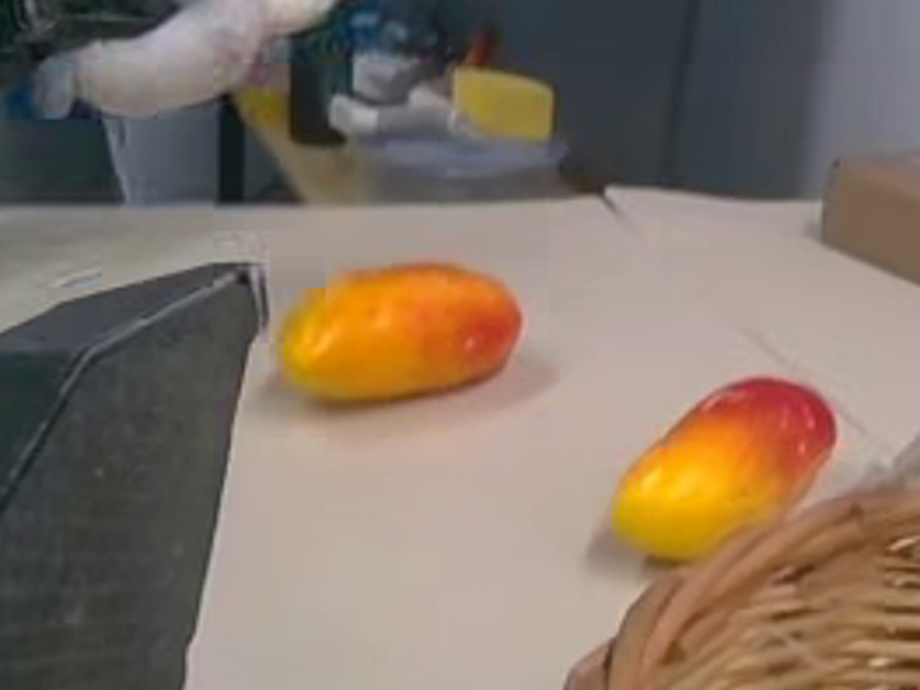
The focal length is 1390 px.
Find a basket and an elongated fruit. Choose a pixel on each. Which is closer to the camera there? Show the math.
Basket: at (865, 642), depth ≈ 28.1 cm
Elongated fruit: at (386, 334), depth ≈ 50.1 cm
Compare the depths: 28.1 < 50.1
Closer to the camera: basket
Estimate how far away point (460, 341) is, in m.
0.524
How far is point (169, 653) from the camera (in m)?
0.082
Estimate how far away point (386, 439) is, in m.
0.501
